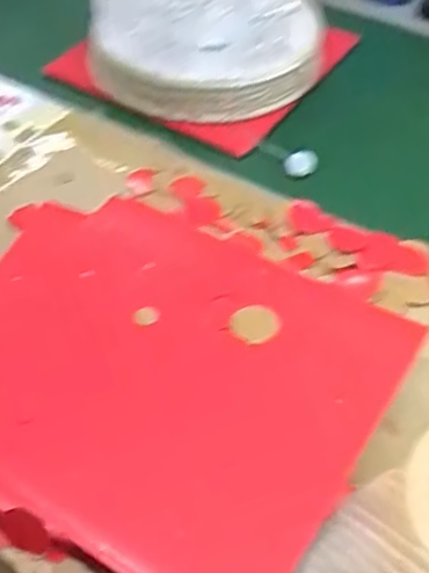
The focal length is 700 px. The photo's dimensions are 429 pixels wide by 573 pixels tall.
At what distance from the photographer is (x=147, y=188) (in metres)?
0.549

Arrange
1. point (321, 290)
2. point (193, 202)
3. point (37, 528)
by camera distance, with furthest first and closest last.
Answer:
point (193, 202) → point (321, 290) → point (37, 528)

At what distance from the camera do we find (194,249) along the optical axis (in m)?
0.495

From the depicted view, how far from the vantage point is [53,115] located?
0.612m

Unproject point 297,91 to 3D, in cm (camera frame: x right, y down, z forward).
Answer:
(7.1, -17.1, 64.8)

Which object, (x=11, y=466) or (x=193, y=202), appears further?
(x=193, y=202)

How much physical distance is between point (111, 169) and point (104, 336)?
197mm

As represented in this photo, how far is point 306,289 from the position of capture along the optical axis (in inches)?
18.48

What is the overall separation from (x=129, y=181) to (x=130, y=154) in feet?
0.094

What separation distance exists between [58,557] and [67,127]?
384 mm

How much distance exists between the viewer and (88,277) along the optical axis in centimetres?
46.5

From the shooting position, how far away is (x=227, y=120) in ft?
2.069

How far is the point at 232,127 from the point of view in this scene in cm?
63.5

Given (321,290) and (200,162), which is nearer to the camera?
(321,290)

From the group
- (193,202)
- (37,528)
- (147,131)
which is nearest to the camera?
(37,528)

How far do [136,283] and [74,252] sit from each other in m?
0.051

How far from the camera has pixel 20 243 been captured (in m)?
0.485

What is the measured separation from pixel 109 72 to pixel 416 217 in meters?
0.308

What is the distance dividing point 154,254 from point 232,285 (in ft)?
0.207

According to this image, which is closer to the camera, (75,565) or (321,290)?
(75,565)

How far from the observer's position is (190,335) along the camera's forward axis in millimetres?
426

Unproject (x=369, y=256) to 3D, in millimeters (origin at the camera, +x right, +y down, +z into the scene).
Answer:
(106, -19, 504)

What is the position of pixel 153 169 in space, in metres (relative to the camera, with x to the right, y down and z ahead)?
(-0.050, -0.092, 0.565)
